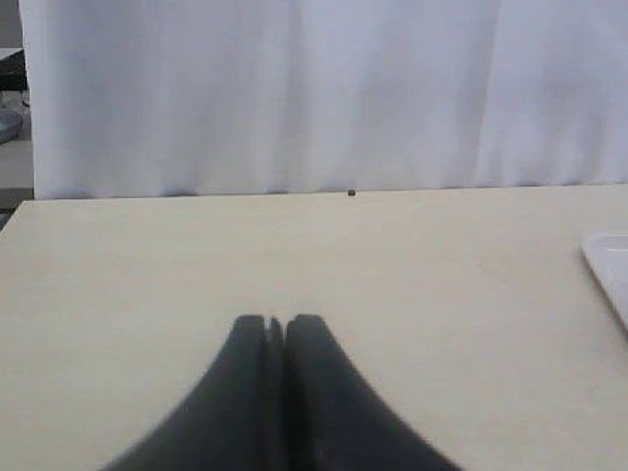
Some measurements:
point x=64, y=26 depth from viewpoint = 59 cm
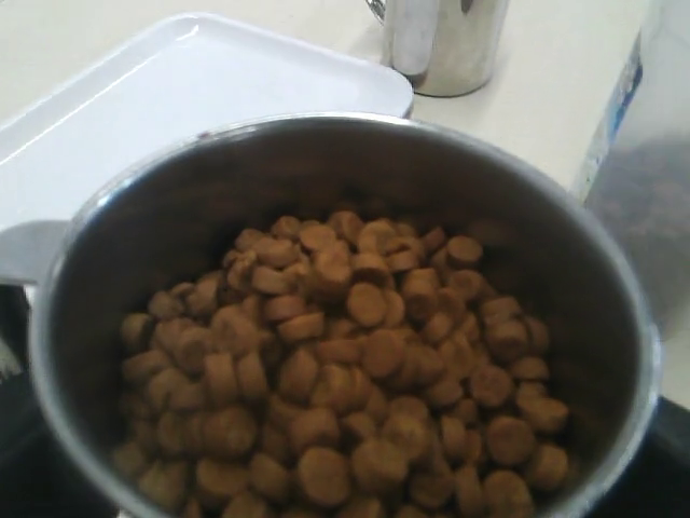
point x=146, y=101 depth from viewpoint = 33 cm
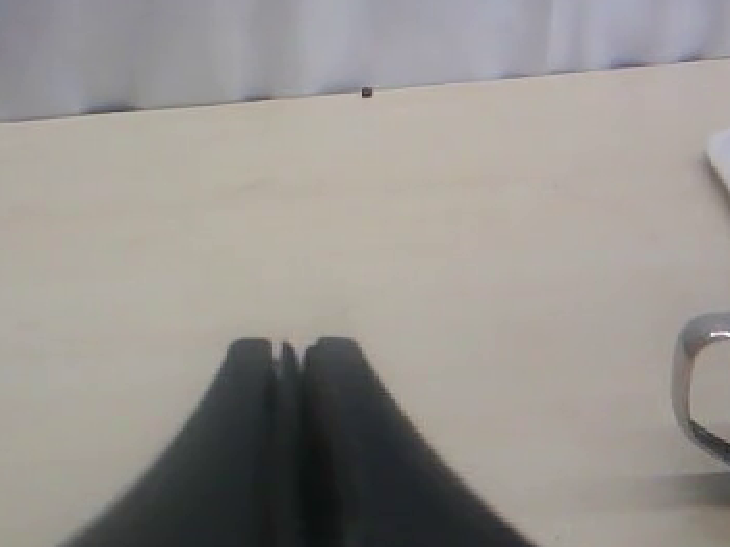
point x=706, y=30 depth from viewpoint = 69 cm
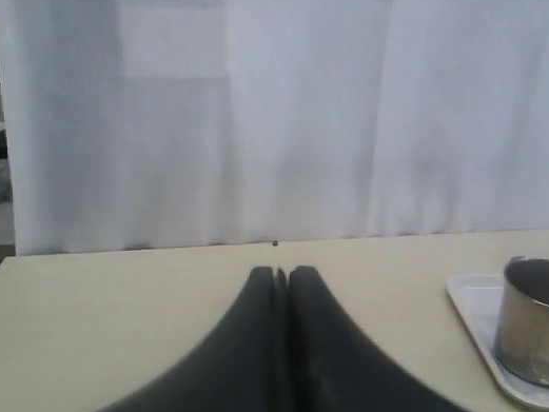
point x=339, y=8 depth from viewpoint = 55 cm
